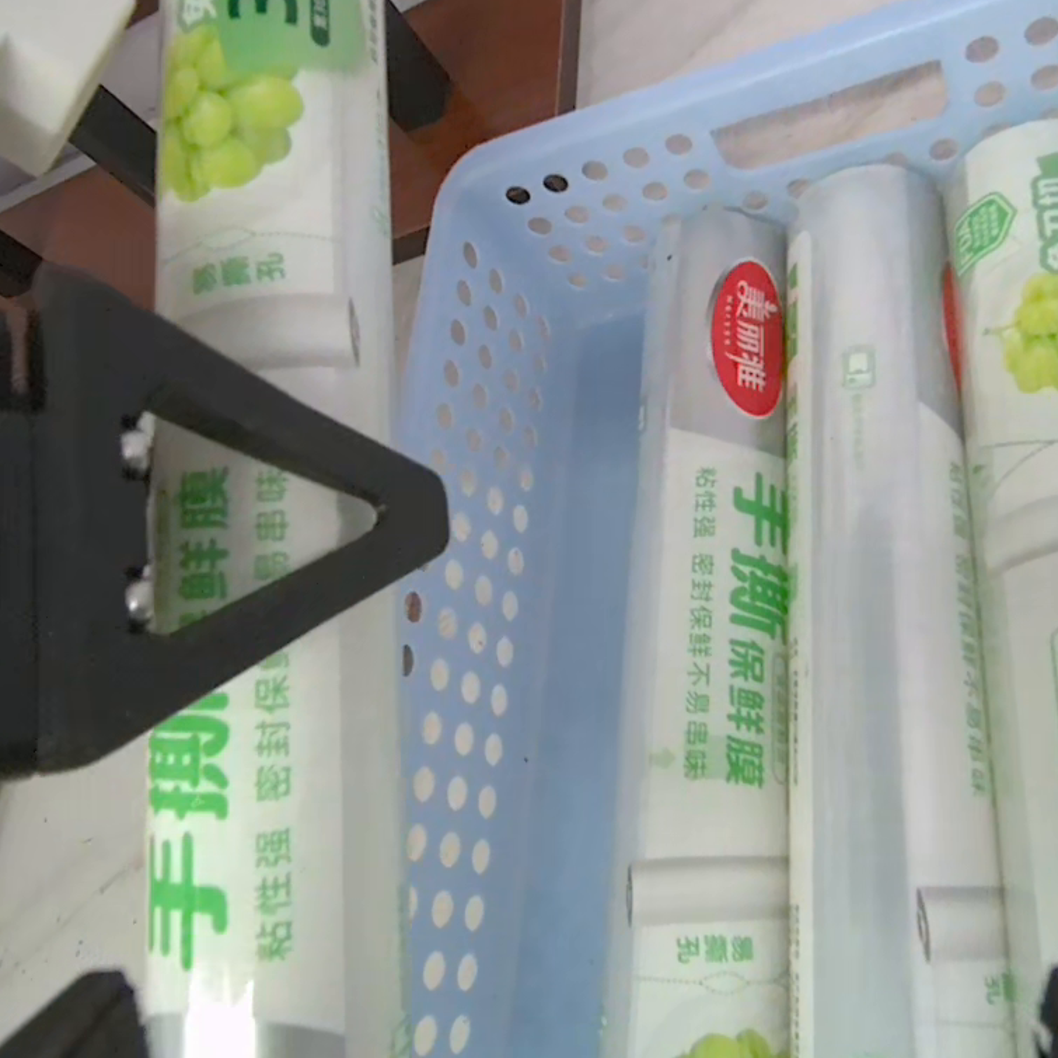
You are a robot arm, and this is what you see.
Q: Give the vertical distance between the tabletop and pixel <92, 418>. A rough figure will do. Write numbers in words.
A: twenty centimetres
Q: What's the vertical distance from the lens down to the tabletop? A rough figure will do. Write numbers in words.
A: twenty-eight centimetres
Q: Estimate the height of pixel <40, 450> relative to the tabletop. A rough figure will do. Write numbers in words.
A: twenty-one centimetres
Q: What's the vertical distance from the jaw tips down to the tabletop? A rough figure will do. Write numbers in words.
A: eighteen centimetres
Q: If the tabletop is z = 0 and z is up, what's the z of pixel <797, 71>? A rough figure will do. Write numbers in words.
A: eight centimetres
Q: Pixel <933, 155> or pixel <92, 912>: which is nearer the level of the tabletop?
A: pixel <92, 912>
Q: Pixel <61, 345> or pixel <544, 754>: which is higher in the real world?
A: pixel <61, 345>
